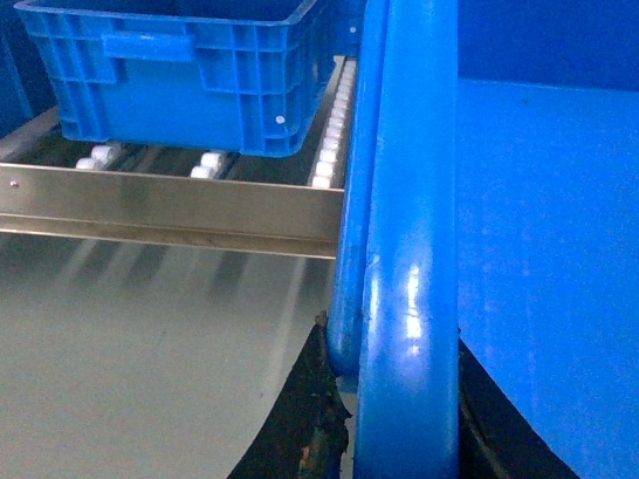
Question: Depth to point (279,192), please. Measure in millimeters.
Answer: Roughly 523 millimeters from the viewpoint.

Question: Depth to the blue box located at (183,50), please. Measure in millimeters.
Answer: Roughly 517 millimeters from the viewpoint.

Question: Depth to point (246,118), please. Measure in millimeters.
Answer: Roughly 574 millimeters from the viewpoint.

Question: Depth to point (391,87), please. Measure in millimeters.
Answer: Roughly 94 millimeters from the viewpoint.

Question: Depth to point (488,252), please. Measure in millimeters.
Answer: Roughly 250 millimeters from the viewpoint.

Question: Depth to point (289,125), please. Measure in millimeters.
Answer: Roughly 591 millimeters from the viewpoint.

